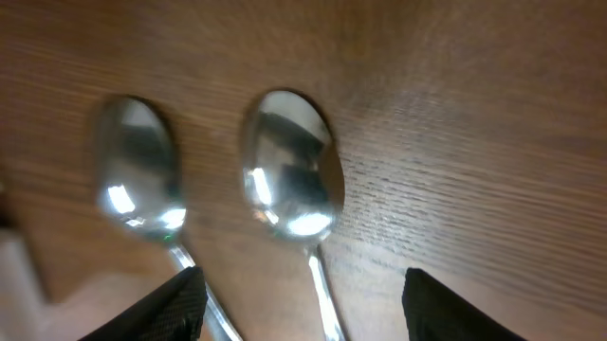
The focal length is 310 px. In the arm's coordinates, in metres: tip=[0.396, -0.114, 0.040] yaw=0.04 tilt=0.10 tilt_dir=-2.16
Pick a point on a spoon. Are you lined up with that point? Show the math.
Spoon: at (291, 166)
Going straight down, the gripper lands at: (307, 196)
Error right in the image ≈ -0.006 m
Error up in the image ≈ 0.014 m
Image right, in the arm's axes = (cos(yaw), sin(yaw)) = (cos(0.04), sin(0.04)) = (0.999, 0.040)
Image up, in the arm's axes = (-sin(yaw), cos(yaw)) = (-0.040, 0.999)
Move = error right × image right + error up × image up = -0.006 × (0.999, 0.040) + 0.014 × (-0.040, 0.999) = (-0.007, 0.014) m
New position = tip + move = (0.396, -0.114) + (-0.007, 0.014) = (0.389, -0.100) m
Distance to move = √((-0.007)² + 0.014²) = 0.016 m
Lined up (within 0.02 m)? 0.016 < 0.02, so yes
